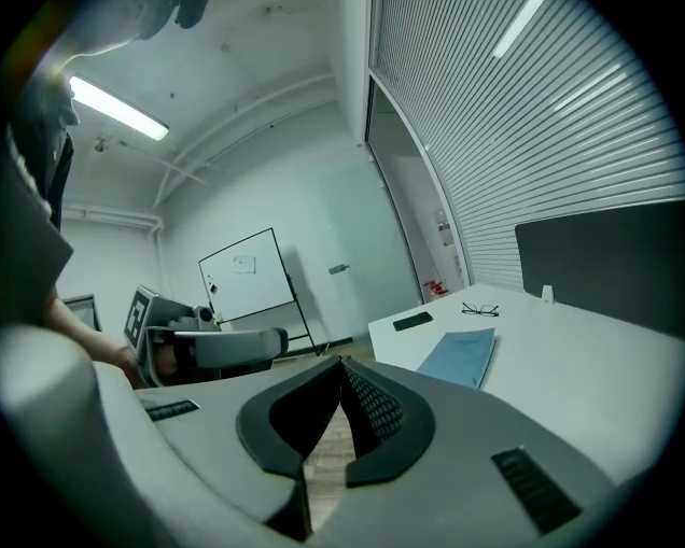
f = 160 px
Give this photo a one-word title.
Office
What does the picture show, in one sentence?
It shows a wide-angle view over a grey gripper toward a white desk with a few items on it, in a room with a whiteboard and an open glass door.
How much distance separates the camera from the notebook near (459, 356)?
0.31 m
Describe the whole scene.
A fisheye view from a gripper with dark jaws looks across an office with white walls. On the right, a white desk holds glasses, a dark flat object and a blue folder or notebook, with a dark divider behind them. A whiteboard on a stand is in the background, and a person is partly visible on the left beside another grey device.
